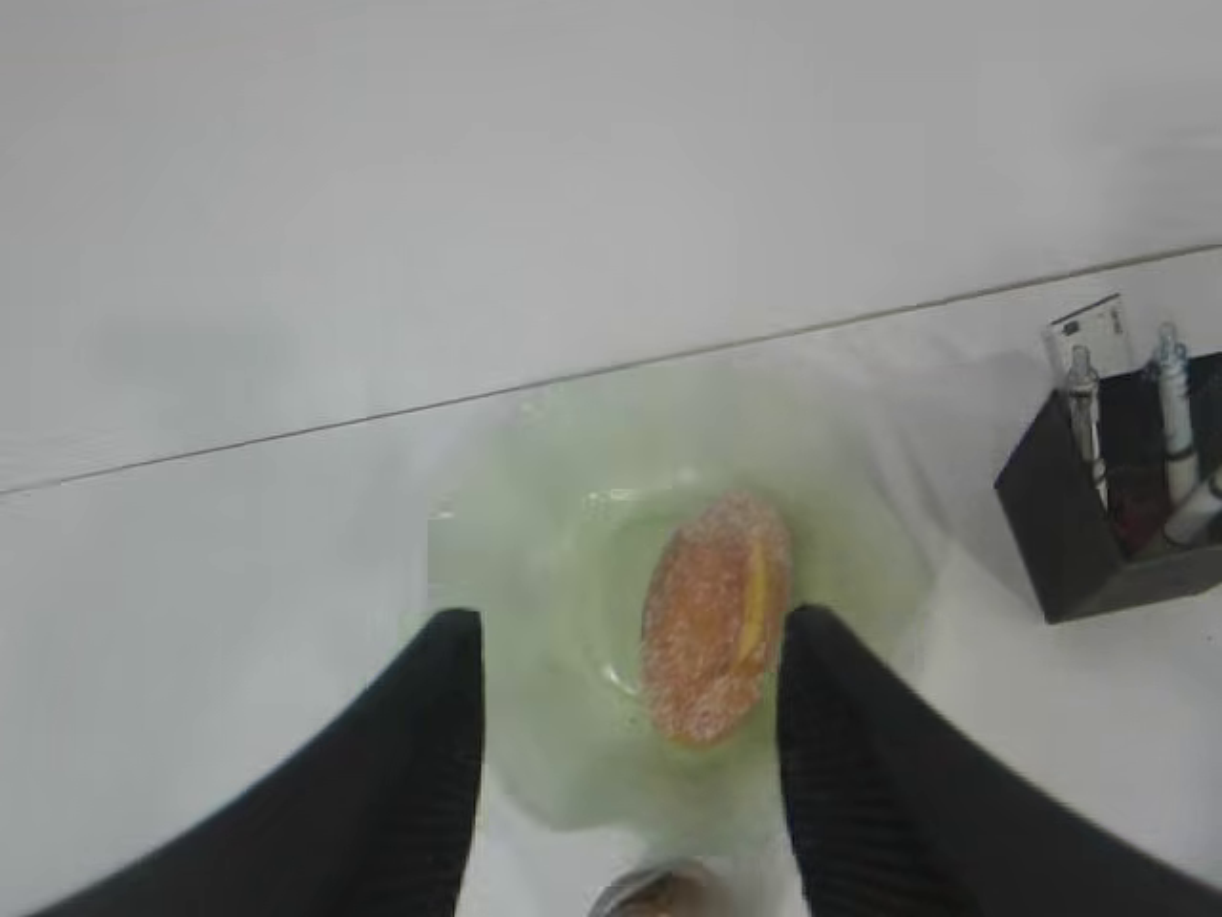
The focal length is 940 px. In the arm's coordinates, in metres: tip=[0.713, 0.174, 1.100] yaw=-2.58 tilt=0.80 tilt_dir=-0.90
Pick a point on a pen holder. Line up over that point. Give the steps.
Pen holder: pixel (1079, 545)
Spot straight below the gripper: (701, 804)
Error right in the image ≈ 0.152 m
Error up in the image ≈ 0.093 m
Image right, in the arm's axes = (cos(yaw), sin(yaw)) = (cos(-2.58), sin(-2.58)) = (-0.846, -0.533)
Image up, in the arm's axes = (-sin(yaw), cos(yaw)) = (0.533, -0.846)
Move = error right · image right + error up · image up = 0.152 · (-0.846, -0.533) + 0.093 · (0.533, -0.846) = (-0.079, -0.160) m
Target = tip + move = (0.713, 0.174) + (-0.079, -0.160) = (0.634, 0.014) m
Distance to move = √((-0.079)² + (-0.160)²) = 0.178 m
Lined up before moving (within 0.02 m)? 0.178 ≥ 0.02, so no
